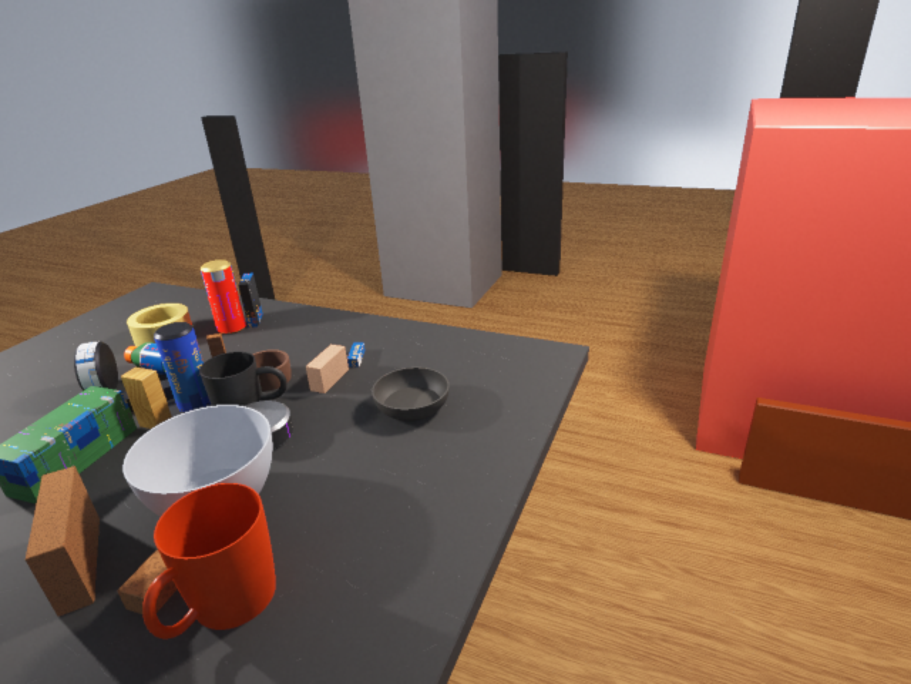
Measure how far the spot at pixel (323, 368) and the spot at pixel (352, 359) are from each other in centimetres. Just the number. 8.0
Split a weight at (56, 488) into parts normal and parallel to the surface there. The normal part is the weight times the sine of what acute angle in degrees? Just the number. 90
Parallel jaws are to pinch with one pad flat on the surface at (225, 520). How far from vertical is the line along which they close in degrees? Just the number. 86
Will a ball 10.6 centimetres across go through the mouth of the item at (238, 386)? no
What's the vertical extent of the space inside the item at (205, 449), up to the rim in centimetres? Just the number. 7.8
